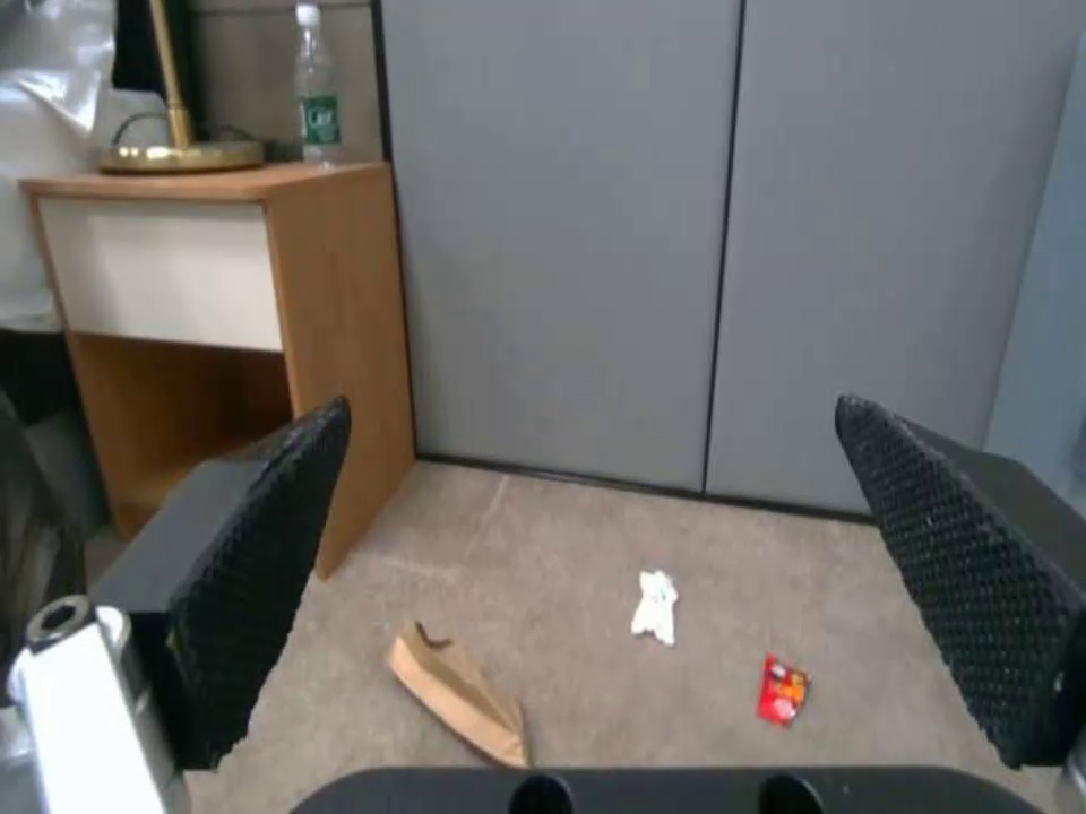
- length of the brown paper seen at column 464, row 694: 0.205 m.
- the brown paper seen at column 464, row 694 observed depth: 0.615 m.
